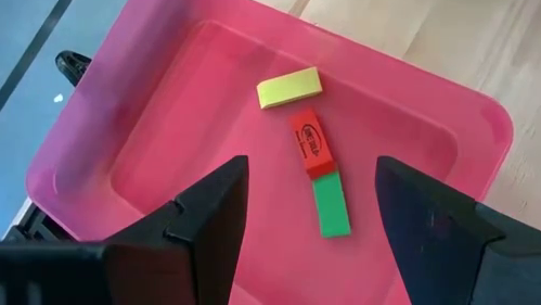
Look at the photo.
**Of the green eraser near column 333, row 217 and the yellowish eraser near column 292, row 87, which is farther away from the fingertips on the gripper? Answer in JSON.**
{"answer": "yellowish eraser"}

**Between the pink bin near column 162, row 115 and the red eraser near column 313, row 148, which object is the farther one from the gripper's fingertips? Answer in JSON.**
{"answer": "pink bin"}

